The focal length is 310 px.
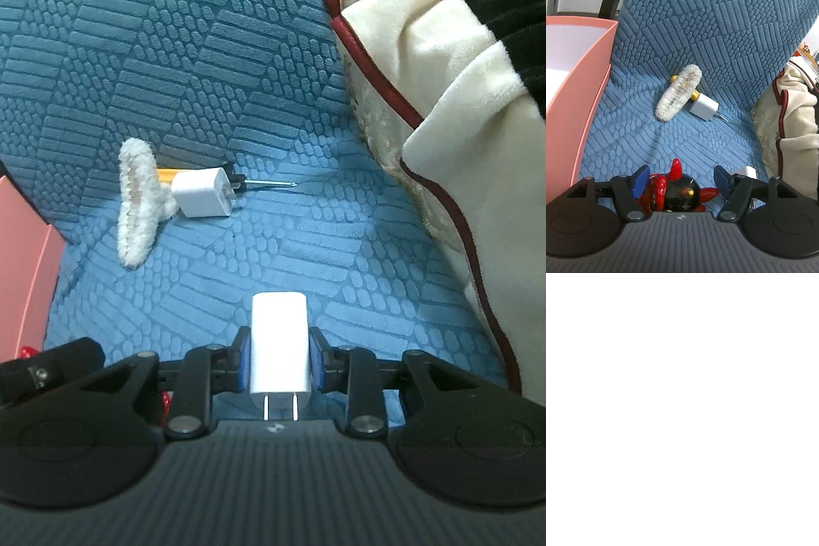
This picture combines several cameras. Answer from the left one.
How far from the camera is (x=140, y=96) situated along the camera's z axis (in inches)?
8.47

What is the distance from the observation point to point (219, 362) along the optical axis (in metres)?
0.099

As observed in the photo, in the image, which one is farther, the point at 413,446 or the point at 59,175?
the point at 59,175

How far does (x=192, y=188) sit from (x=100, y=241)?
144 millimetres

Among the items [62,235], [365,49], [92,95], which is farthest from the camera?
[62,235]

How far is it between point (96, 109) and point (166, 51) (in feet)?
0.266

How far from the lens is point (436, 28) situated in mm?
110

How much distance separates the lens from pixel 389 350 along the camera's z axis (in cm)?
19.9

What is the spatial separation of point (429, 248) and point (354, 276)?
6.5 centimetres

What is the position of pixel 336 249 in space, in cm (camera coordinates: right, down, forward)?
(5.2, -1.9, 25.3)

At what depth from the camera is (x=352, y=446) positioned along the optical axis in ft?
0.170

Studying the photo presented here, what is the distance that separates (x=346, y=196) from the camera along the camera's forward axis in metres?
0.270

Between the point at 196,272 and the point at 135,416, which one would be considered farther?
the point at 196,272

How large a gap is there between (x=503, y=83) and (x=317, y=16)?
7.03 inches

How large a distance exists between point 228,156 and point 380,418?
0.267 meters

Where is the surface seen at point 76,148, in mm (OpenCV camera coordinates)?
(-184, -115, 233)

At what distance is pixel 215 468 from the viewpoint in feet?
0.153

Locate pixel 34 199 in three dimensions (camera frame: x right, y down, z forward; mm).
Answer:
(-258, -77, 257)

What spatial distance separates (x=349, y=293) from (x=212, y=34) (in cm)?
23.0

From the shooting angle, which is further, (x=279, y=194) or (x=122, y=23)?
(x=279, y=194)

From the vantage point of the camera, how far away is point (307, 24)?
19.0cm

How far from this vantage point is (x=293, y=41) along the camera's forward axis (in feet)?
0.657

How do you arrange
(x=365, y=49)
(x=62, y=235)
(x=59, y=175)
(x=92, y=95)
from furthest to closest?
(x=62, y=235) → (x=59, y=175) → (x=92, y=95) → (x=365, y=49)
